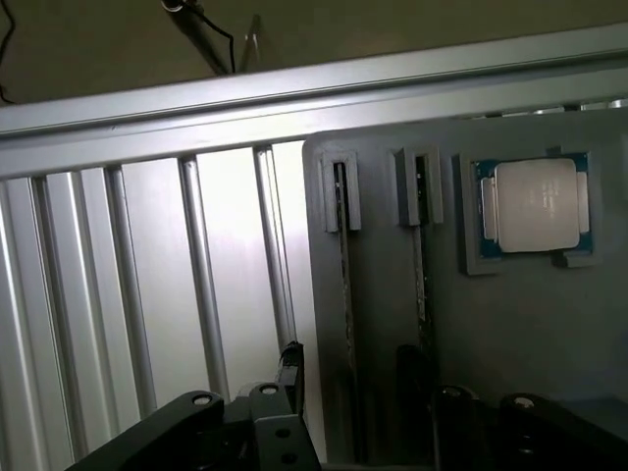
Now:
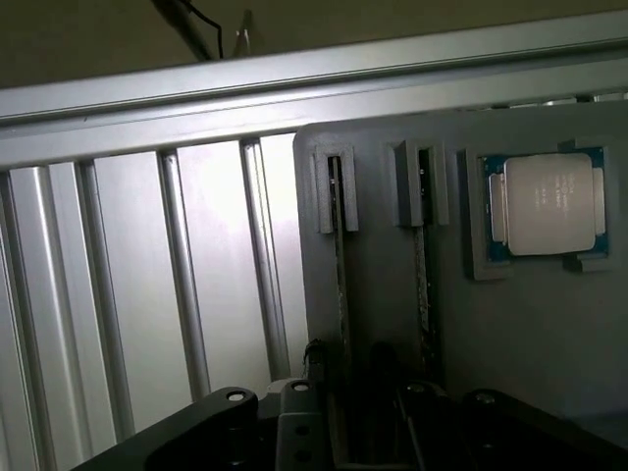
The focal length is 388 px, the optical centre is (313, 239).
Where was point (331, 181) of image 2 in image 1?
[336, 184]
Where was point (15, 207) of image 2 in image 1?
[50, 209]
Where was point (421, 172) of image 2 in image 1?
[418, 176]
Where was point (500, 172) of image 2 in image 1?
[492, 176]
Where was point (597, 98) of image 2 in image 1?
[583, 107]
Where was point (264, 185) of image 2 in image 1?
[275, 189]
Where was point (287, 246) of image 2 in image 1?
[297, 244]
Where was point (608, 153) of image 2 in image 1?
[592, 158]
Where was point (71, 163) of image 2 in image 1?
[100, 168]
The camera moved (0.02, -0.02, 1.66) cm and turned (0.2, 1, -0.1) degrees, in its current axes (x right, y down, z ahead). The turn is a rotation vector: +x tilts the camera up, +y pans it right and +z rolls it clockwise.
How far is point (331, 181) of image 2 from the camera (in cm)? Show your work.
In image 1: (336, 184)
Lens distortion: small
Corrected for the turn = (336, 184) rotated by (-0.2, -1, 0.1) degrees = (329, 185)
Shift in y = 185 - 181 = 4 px, too small to triangulate
Estimated depth: about 15.3 cm
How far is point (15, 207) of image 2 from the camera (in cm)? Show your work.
In image 1: (50, 209)
Lens distortion: small
Corrected for the turn = (50, 209) rotated by (-0.2, -1, 0.1) degrees = (40, 210)
Shift in x = 40 - 15 = 25 px
Pixels from centre = 40 - 313 = -273 px
Depth = (focal length * move right - pixels from centre * move ahead) / shift = (388 * 0.02 - (-273) * 1.66) / 25 = (7.76 - (-453.18)) / 25 = 460.94 / 25 = 18.4 cm
